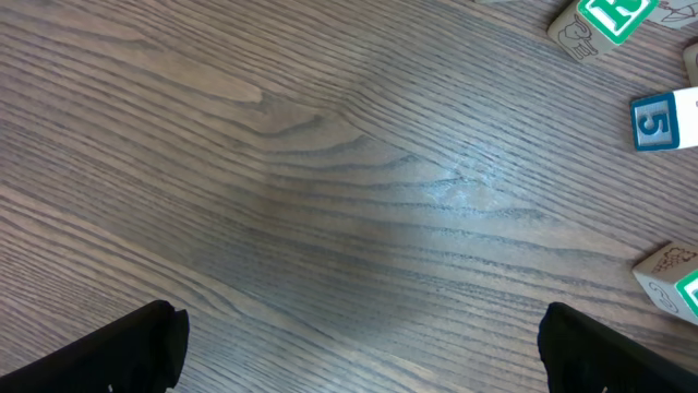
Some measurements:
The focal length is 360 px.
How much lateral travel brings the tool tip in line with the tan block near [582, 42]? Give it in m. A rough figure will do. Reply in plain English. -> With respect to the gripper tips, the lateral displacement of the tan block near [582, 42] is 0.13 m to the right.
How much lateral travel brings the tool tip in line with the lettered block near [665, 112]? Give it in m. A rough figure will do. Reply in plain English. -> With respect to the gripper tips, the lateral displacement of the lettered block near [665, 112] is 0.16 m to the right.
Still short of the tan block near [582, 42] after the jaws advance 0.07 m straight ahead? (Y/N) -> Y
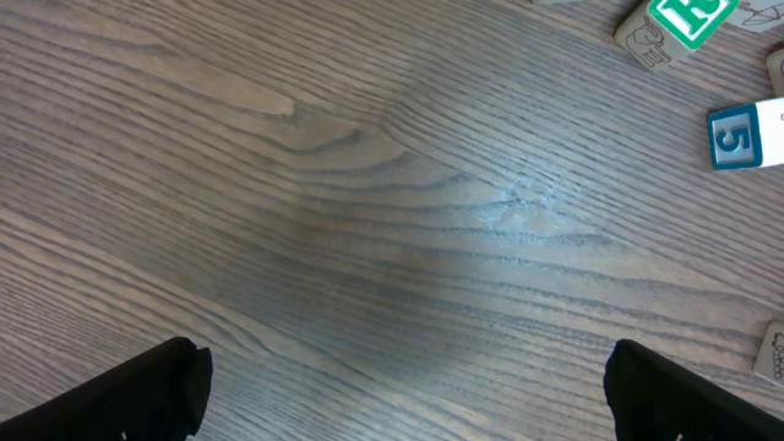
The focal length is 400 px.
How much lateral travel brings the tool tip in line with the block near [747, 126]? Give it in m. A rough figure will do. Reply in plain English. -> With respect to the gripper tips, the lateral displacement of the block near [747, 126] is 0.17 m to the right.
How much lateral travel brings the tool tip in line with the cube near [766, 359]? Give it in m. A rough figure will do. Reply in plain English. -> With respect to the gripper tips, the lateral displacement of the cube near [766, 359] is 0.20 m to the right.
Still short of the cube near [766, 359] after the jaws advance 0.04 m straight ahead? (Y/N) -> Y
